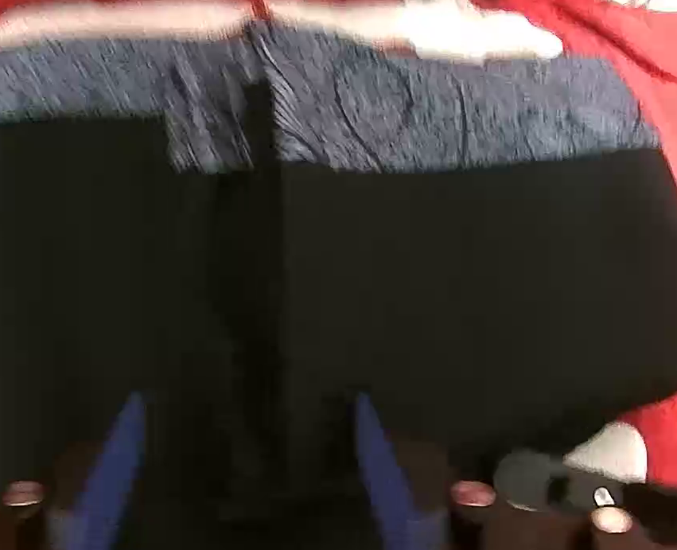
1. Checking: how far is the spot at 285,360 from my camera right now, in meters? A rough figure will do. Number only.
0.15
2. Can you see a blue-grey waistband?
yes
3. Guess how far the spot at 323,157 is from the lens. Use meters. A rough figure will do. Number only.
0.17
